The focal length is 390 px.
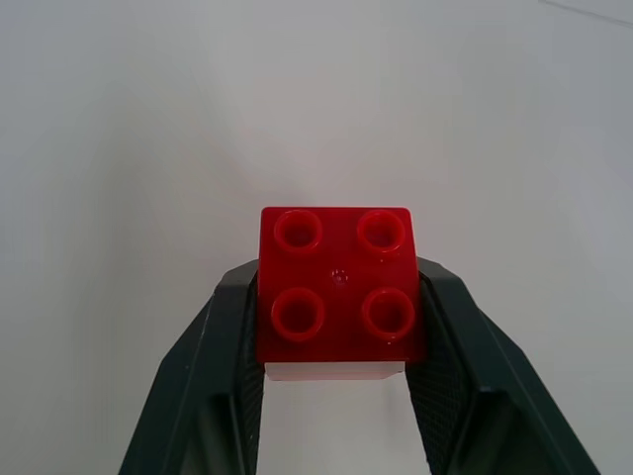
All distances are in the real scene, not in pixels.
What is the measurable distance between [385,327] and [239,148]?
0.129m

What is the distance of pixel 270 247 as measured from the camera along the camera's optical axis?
0.258 feet

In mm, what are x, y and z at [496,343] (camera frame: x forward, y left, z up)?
(62, -30, -18)

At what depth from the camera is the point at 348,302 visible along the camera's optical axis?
75 millimetres

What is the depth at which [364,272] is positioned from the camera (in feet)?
0.252

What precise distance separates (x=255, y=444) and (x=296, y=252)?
0.122ft

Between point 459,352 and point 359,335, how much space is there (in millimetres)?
18

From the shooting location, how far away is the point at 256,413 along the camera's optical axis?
7.3cm

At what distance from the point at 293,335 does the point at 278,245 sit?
0.018 metres

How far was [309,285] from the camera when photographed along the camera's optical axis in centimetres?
7.6

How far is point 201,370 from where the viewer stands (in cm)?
6.0

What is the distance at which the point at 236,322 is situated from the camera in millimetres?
66

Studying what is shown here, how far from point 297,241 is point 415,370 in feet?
0.115

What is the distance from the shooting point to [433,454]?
6.9 centimetres

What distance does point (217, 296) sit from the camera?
7.1 cm

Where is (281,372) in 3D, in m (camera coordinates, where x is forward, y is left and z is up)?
(0.084, 0.006, -0.030)

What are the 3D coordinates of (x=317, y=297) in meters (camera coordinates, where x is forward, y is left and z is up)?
(0.072, -0.001, -0.012)

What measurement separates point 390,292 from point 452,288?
0.012m
